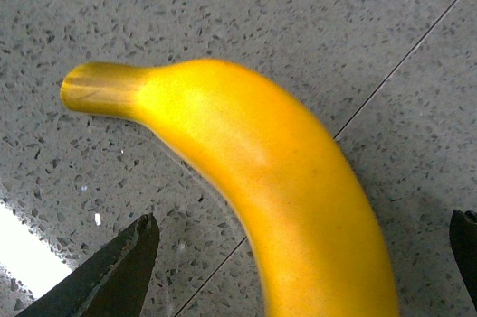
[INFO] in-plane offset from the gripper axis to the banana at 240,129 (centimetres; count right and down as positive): -1.4, -2.4
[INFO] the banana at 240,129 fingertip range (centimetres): 2.9
